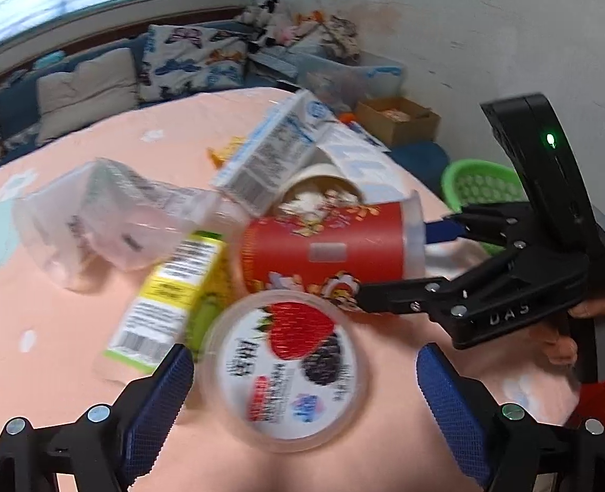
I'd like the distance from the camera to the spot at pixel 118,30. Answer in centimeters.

Estimated at 148.0 centimeters.

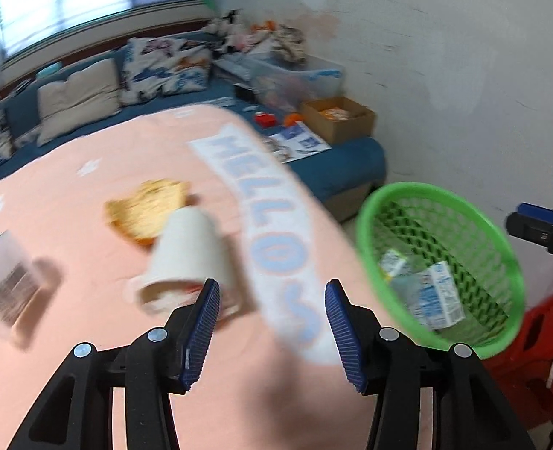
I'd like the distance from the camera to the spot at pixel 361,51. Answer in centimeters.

Estimated at 90.0 centimeters.

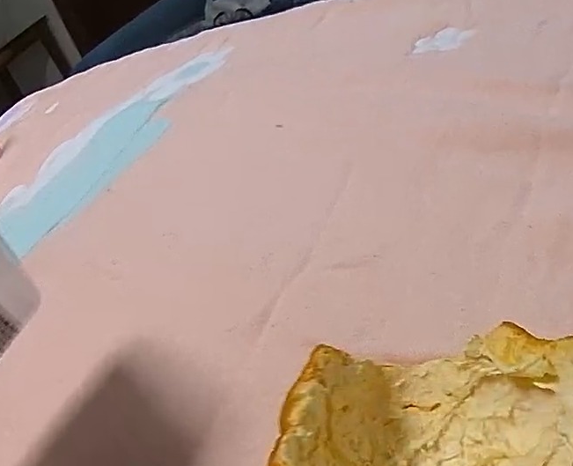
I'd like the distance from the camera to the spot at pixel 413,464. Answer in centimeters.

Estimated at 10.6 centimeters.

